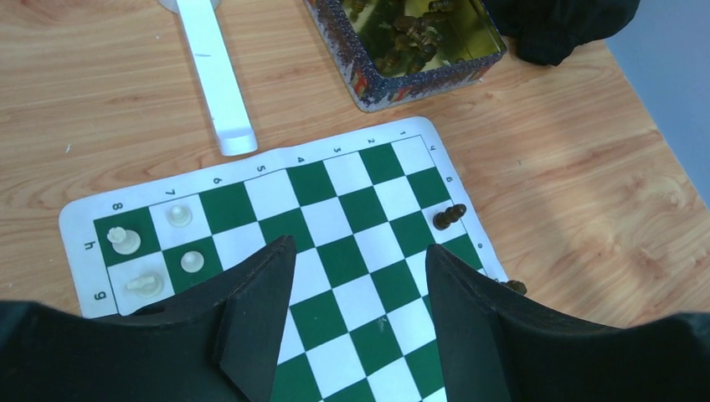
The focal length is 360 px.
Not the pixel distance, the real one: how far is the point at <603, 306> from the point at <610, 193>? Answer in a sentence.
The 3D distance between the point at <603, 306> and the point at <610, 193> comes to 14 cm.

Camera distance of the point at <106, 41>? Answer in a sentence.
The distance from the camera to the point at <106, 41> is 31 cm.

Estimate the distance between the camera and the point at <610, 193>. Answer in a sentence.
Relative to the camera, the point at <610, 193> sits at a depth of 44 cm.

